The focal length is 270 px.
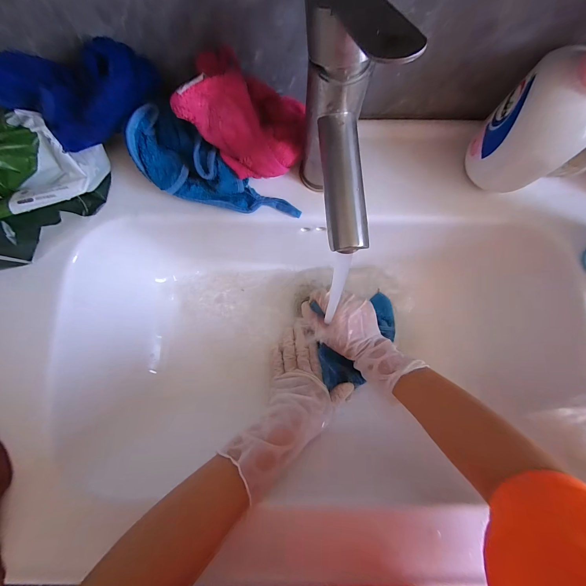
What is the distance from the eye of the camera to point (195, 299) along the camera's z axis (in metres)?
0.416

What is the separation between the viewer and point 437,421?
289 millimetres

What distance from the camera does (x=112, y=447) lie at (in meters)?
0.332

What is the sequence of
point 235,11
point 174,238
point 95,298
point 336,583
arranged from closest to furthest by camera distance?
point 235,11, point 336,583, point 95,298, point 174,238

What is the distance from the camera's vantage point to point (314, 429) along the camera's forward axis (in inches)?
13.15

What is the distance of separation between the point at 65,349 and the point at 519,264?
0.530m

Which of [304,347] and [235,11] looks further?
[304,347]

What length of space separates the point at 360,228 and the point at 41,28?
1.009ft

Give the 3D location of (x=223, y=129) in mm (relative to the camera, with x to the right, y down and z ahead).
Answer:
(-62, -146, 245)

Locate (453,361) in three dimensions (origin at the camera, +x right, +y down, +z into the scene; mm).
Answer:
(230, 98, 393)

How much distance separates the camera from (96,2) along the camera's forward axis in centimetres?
20.6

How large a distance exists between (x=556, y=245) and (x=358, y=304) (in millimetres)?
228

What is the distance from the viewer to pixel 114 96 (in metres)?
0.243

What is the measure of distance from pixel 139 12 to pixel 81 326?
301mm

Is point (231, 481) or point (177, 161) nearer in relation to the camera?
point (231, 481)

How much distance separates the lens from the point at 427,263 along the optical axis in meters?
0.408

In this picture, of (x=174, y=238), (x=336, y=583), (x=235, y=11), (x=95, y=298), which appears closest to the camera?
(x=235, y=11)

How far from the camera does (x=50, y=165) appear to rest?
0.262m

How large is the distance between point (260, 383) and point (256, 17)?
1.379ft

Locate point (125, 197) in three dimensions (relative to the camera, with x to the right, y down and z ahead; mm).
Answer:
(-203, -115, 331)

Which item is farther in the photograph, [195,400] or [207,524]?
[195,400]

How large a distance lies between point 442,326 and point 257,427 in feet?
0.973

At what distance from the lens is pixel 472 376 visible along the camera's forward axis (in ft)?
1.226
